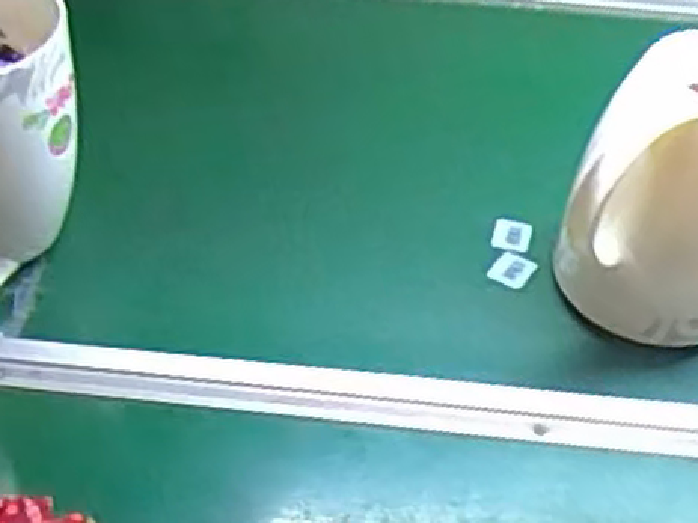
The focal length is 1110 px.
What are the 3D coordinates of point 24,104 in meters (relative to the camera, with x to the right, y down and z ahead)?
(-0.210, -0.101, 0.720)

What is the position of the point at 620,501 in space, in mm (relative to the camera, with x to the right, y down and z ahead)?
(180, 159, 731)

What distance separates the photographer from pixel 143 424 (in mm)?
753

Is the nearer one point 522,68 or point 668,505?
point 668,505

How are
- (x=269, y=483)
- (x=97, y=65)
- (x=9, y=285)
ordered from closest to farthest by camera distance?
(x=269, y=483)
(x=9, y=285)
(x=97, y=65)

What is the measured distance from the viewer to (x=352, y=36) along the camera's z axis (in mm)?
1099

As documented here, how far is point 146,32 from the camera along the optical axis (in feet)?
3.540

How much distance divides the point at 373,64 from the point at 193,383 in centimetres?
45.5

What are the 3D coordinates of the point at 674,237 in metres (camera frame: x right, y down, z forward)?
(0.221, -0.016, 0.751)

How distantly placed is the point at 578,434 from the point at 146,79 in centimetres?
56.4

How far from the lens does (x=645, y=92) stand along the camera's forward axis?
2.335ft

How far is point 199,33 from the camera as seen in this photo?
3.548 feet

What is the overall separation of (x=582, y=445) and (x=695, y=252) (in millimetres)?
155

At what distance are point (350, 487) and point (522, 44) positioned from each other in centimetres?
55.4

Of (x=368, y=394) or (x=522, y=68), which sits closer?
(x=368, y=394)

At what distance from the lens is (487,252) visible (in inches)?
34.63

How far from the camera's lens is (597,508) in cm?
72.6

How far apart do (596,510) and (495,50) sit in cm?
53.4

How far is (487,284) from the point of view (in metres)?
0.866

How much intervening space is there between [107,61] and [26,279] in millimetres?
319

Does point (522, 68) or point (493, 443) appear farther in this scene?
point (522, 68)

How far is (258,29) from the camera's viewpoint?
1.090 m

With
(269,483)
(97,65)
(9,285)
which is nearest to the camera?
(269,483)
